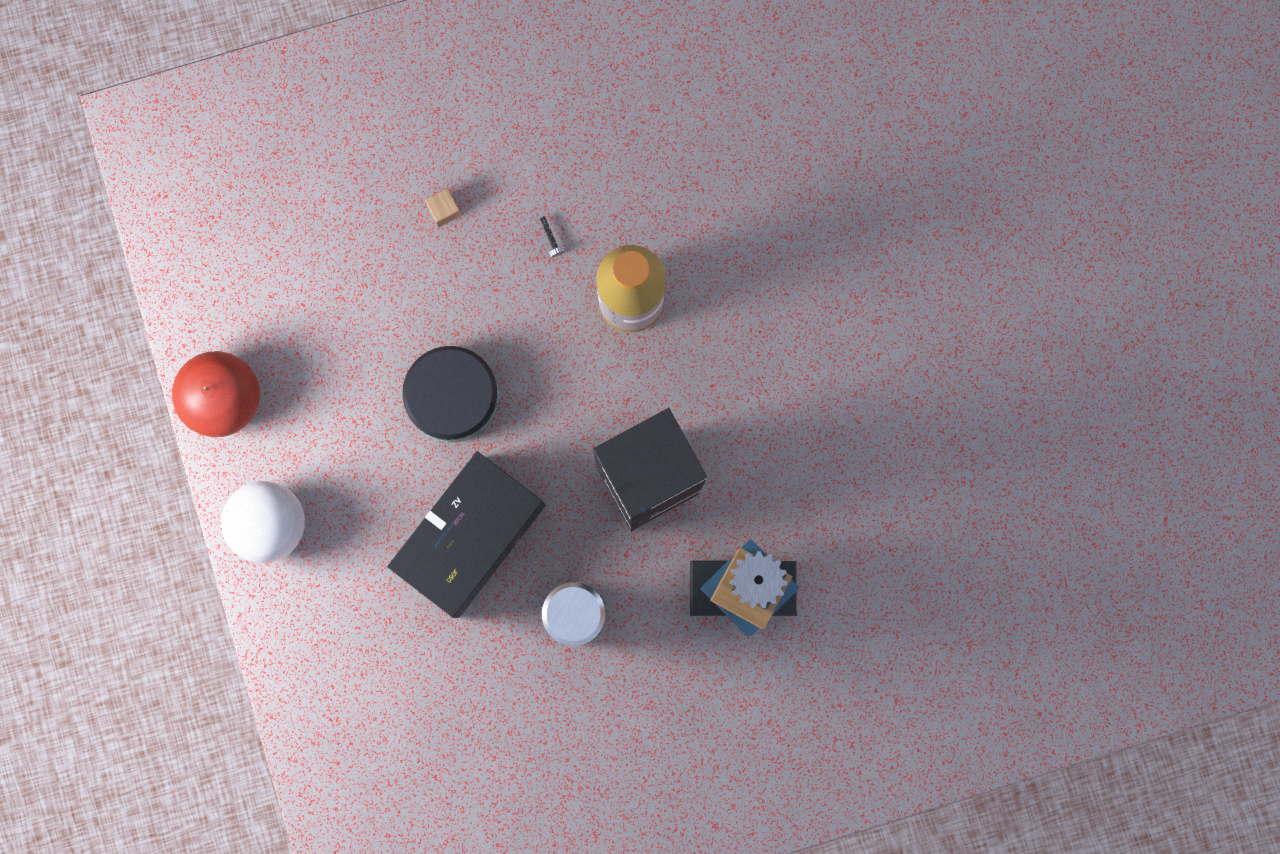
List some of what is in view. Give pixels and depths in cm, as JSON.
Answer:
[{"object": "gear", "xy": [768, 580], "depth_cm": 152.0}, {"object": "box", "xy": [649, 469], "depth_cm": 150.2}]

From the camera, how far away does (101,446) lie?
238.0cm

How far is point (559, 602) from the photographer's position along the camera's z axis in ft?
5.126

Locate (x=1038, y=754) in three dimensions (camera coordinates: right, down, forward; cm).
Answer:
(35.7, 29.4, 168.3)

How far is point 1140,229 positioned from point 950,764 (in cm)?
52.1

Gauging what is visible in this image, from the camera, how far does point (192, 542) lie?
2.367 meters

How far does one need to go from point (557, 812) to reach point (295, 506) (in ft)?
1.176

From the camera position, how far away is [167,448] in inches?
93.69

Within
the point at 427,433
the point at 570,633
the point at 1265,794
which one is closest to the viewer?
the point at 570,633

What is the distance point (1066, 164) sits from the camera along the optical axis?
5.707 ft

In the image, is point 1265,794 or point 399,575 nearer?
point 399,575

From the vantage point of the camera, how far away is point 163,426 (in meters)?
2.382

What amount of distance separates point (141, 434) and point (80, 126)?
40.9 cm

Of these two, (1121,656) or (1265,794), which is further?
(1265,794)

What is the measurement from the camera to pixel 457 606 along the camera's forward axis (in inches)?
64.29

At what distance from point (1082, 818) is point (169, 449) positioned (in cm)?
123.6

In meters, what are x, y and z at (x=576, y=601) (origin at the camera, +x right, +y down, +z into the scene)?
(-0.053, 0.145, 1.562)

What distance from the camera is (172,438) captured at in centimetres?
238.1
